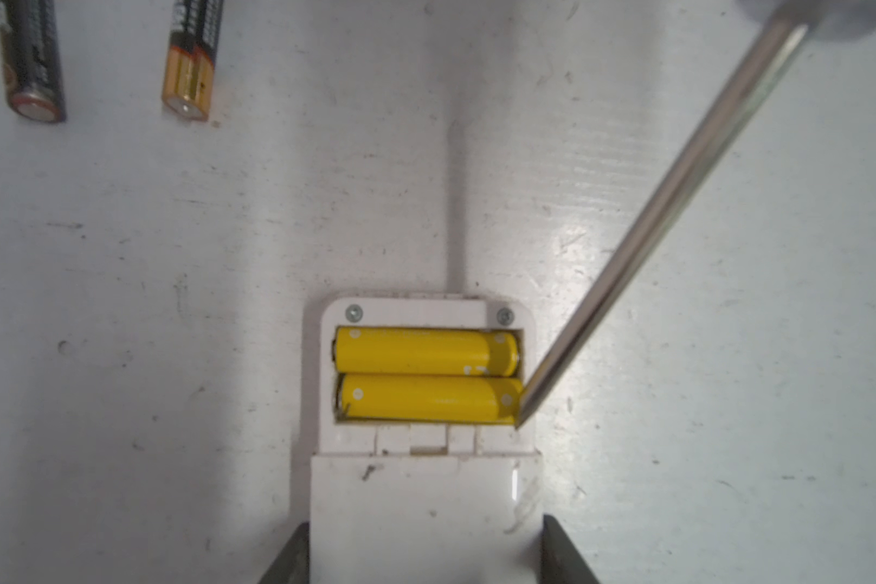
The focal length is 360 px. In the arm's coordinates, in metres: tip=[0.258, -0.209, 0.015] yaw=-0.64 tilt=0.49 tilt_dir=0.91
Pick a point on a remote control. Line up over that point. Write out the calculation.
Remote control: pixel (425, 539)
Where the gripper would land: (410, 543)
Gap right in the picture ≈ 0.004 m
Gap up in the picture ≈ 0.010 m
Picture right, in the arm's axes = (cos(yaw), sin(yaw)) = (cos(-0.64), sin(-0.64)) = (0.802, -0.597)
Picture up, in the arm's axes = (-sin(yaw), cos(yaw)) = (0.597, 0.802)
Move = gap right · picture right + gap up · picture up = 0.004 · (0.802, -0.597) + 0.010 · (0.597, 0.802) = (0.009, 0.006) m
New position = tip + move = (0.258, -0.209) + (0.009, 0.006) = (0.267, -0.203) m
Length of the move = √(0.009² + 0.006²) = 0.011 m
Lined up already (within 0.02 m)? 0.011 < 0.02, so yes
